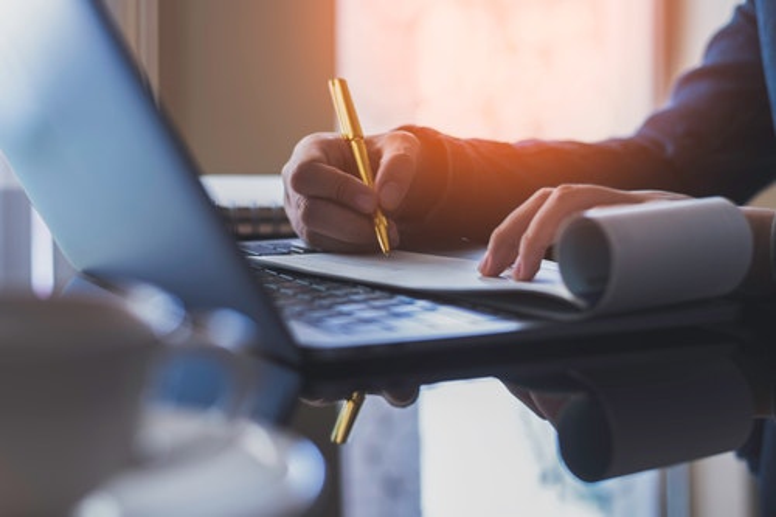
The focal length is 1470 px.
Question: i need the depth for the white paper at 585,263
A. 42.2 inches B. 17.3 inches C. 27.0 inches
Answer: C. 27.0 inches

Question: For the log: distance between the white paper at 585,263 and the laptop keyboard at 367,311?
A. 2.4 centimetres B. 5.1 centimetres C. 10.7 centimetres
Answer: C. 10.7 centimetres

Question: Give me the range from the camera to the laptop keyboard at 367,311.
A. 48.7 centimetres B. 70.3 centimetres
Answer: B. 70.3 centimetres

